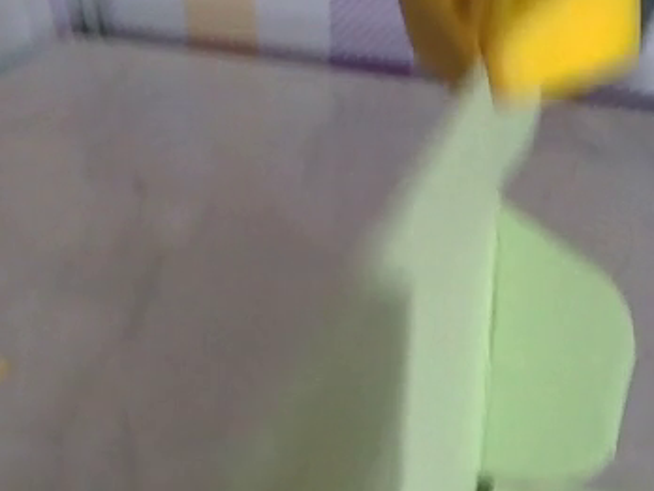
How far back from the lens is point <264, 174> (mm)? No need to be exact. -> 550 mm
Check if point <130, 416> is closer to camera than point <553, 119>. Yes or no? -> Yes
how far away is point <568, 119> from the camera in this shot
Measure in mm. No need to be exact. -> 615 mm
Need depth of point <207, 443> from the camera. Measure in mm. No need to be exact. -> 342 mm
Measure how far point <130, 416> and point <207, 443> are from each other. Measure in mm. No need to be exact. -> 43 mm
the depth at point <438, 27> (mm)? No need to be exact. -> 147 mm
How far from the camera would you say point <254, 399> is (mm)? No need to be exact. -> 364 mm
